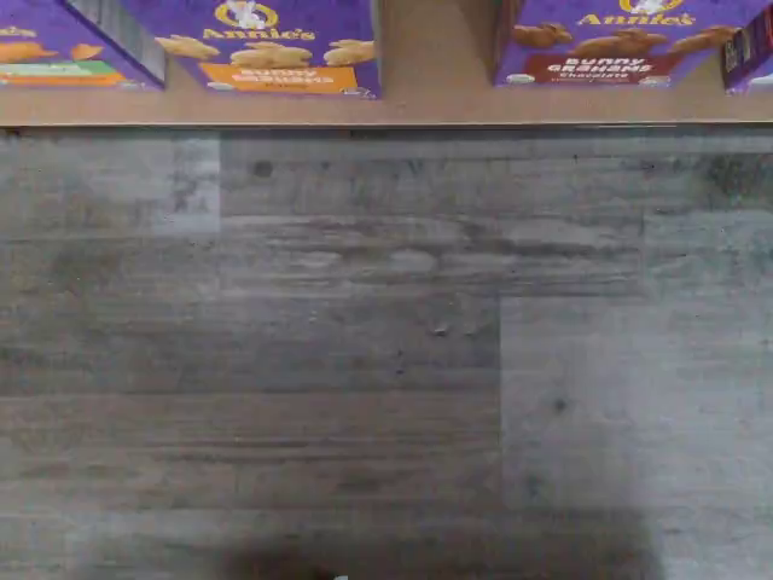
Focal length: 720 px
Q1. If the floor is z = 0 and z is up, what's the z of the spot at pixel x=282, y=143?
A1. 0 mm

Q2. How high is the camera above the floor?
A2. 643 mm

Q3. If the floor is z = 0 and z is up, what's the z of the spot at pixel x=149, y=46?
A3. 111 mm

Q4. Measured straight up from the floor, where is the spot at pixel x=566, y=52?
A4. 154 mm

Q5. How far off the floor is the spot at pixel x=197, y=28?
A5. 220 mm

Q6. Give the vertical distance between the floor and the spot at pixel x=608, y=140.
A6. 0 mm

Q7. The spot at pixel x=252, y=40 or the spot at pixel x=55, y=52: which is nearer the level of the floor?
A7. the spot at pixel x=55, y=52

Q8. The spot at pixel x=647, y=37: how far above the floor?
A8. 185 mm

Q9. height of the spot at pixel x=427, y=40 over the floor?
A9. 70 mm

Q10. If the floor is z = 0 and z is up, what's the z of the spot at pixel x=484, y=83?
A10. 69 mm

